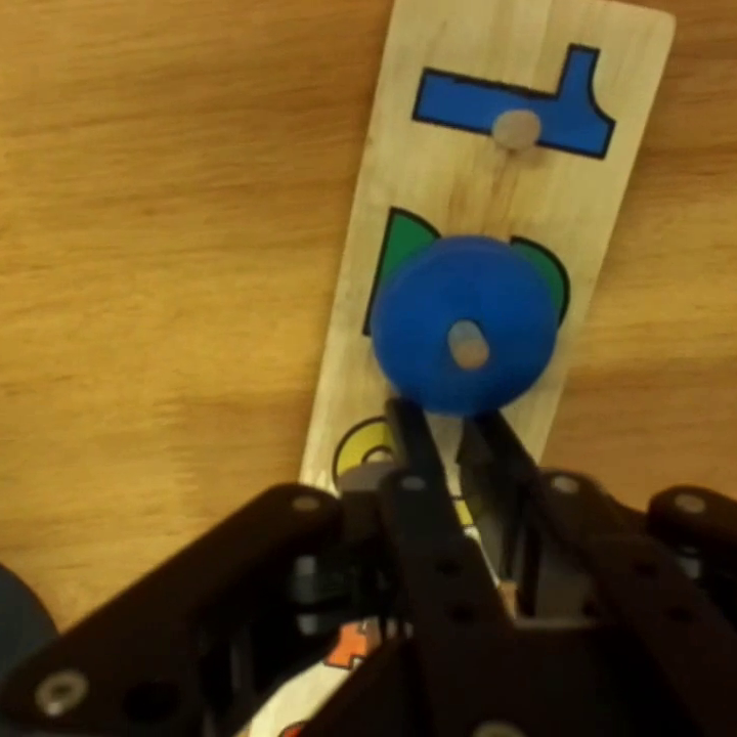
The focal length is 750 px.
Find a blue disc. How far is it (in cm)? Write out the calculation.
Position in the image: (469, 279)
Edges: (389, 380), (540, 275)
Size in the image = sqrt((540 - 389)^2 + (380 - 275)^2) = 184 px
True size: about 3.8 cm
Depth = focal length * true size / size in the image = 750 * 3.8 / 184 = 15.5 cm
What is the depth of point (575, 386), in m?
0.186
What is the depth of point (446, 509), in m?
0.121
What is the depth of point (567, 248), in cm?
16.9
